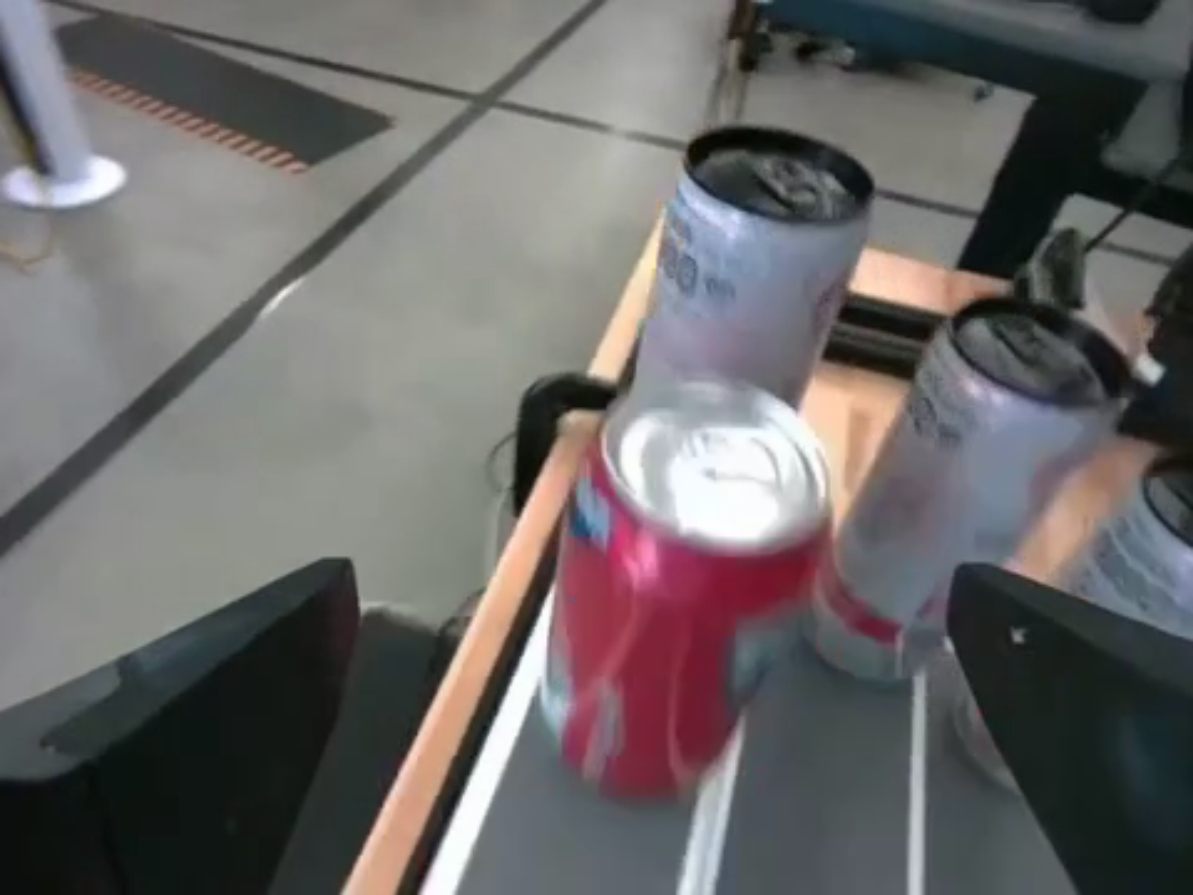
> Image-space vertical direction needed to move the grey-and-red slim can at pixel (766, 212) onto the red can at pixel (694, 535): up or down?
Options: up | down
down
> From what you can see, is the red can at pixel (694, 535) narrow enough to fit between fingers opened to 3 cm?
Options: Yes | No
No
